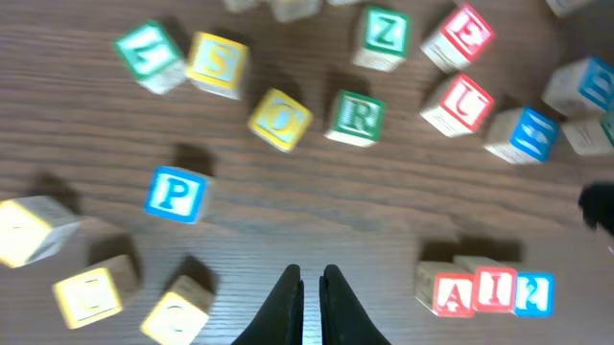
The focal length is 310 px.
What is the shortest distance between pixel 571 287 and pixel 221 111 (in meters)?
0.318

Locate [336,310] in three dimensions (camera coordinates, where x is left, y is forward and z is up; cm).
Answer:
(-0.6, 6.6, -2.9)

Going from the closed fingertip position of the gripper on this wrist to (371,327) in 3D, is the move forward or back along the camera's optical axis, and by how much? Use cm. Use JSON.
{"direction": "back", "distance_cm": 3.5}

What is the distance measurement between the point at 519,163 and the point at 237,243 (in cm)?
23.4

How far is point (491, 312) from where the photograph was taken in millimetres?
250

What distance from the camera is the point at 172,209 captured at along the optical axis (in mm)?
192

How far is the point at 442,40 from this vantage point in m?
0.218

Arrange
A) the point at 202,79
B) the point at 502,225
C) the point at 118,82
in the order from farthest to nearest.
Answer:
the point at 502,225, the point at 118,82, the point at 202,79

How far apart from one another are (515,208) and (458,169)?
0.060 m

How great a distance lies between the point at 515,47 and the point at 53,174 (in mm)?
363

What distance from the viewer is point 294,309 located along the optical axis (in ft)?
0.229

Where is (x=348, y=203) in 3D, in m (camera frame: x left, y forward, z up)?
(-0.030, 0.236, -0.023)

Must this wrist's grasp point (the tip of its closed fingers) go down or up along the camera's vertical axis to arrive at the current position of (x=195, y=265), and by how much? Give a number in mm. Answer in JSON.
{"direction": "down", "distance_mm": 33}

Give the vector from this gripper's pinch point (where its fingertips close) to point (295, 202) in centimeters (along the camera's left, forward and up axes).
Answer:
(1.0, 13.6, 1.2)

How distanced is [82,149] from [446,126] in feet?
0.852

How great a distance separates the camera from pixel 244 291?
227mm

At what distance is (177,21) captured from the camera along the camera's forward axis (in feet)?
0.727

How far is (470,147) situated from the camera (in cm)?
24.8

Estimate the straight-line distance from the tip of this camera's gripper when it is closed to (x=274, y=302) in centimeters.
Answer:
2.7

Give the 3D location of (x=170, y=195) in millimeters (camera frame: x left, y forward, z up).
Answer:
(86, 191, -14)

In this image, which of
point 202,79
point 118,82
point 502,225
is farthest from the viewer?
point 502,225

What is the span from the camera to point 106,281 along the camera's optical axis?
0.187 meters

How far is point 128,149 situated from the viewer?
21.8 cm

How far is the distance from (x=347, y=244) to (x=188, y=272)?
0.118 metres

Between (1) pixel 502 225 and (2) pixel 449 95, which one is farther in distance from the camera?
(1) pixel 502 225

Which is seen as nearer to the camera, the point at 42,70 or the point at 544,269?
the point at 42,70
